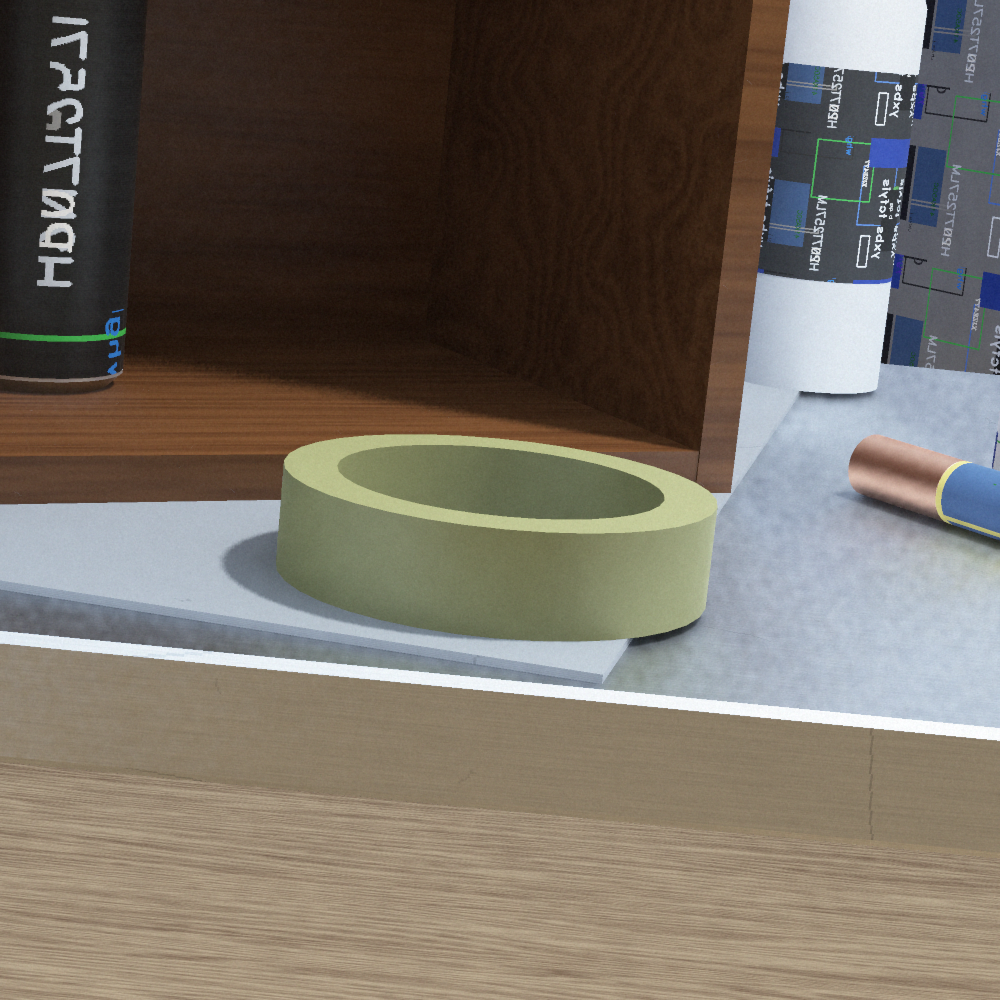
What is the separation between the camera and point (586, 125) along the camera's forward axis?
2.467ft

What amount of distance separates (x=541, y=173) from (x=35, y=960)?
1472mm

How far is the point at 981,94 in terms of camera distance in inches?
188.10

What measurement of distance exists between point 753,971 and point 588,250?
1.576 metres

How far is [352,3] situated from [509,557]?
33.3cm

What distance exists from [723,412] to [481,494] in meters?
0.111

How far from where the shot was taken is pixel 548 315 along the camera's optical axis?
0.774 metres

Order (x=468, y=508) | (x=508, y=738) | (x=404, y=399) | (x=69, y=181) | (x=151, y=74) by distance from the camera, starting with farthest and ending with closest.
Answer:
(x=151, y=74), (x=404, y=399), (x=69, y=181), (x=468, y=508), (x=508, y=738)

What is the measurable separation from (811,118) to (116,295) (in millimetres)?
295

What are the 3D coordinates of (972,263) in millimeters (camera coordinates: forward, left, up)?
(4820, -913, 457)

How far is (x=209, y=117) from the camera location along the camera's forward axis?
2.607 ft

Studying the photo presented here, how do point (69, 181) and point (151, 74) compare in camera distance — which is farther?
point (151, 74)

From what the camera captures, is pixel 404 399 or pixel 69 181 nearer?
pixel 69 181

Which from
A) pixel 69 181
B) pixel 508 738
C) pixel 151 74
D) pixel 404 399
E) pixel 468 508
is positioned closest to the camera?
pixel 508 738

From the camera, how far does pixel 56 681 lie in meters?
0.509

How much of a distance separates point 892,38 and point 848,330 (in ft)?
0.341

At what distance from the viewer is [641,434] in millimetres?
716

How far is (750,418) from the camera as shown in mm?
831

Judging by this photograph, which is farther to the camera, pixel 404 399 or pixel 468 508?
pixel 404 399

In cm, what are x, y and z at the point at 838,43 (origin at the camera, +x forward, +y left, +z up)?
(87.1, -11.8, 16.0)

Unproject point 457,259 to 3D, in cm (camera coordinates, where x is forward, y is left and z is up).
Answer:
(82.7, 1.4, 8.0)

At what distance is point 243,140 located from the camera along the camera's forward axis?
31.57 inches

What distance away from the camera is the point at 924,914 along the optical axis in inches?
95.08
